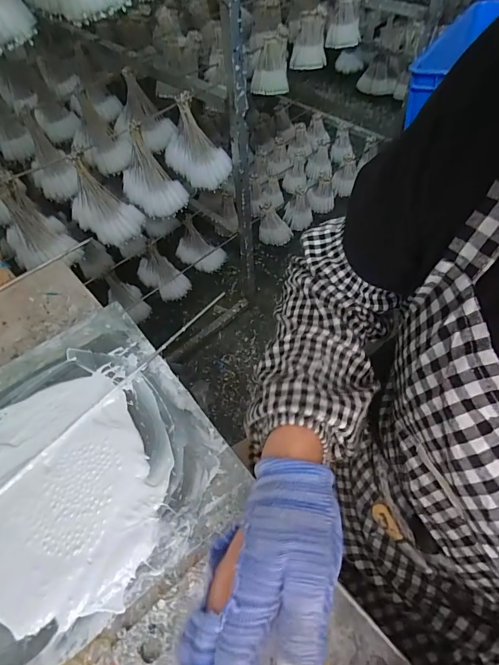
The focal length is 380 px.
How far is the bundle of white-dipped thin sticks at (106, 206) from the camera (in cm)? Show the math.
Edges: (74, 160), (145, 222)
Physical size ≈ 21.8 cm
Apparent size = √((145 − 74)² + (222 − 160)²) = 94 px
Distance from the camera = focal length × physical size / apparent size = 380 × 21.8 / 94 = 88.1 cm
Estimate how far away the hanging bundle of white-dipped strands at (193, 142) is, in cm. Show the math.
Edges: (175, 98), (227, 180)
Physical size ≈ 24.5 cm
Apparent size = √((227 − 175)² + (180 − 98)²) = 97 px
Distance from the camera = focal length × physical size / apparent size = 380 × 24.5 / 97 = 96.0 cm
